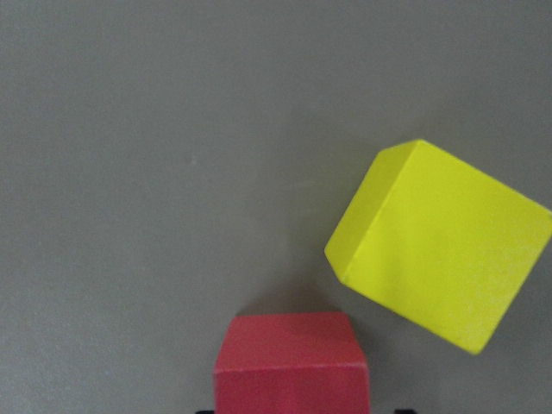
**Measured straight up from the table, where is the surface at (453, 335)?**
5.2 centimetres.

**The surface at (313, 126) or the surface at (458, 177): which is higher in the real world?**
The surface at (458, 177).

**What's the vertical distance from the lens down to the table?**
17.2 centimetres.

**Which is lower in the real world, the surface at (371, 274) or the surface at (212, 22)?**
The surface at (212, 22).

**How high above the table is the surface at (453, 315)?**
5.2 centimetres.

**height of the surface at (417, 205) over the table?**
5.2 centimetres.

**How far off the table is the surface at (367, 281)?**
5.2 centimetres.

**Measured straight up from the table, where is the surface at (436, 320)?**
5.2 centimetres.

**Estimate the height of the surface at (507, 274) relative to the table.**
5.2 centimetres.

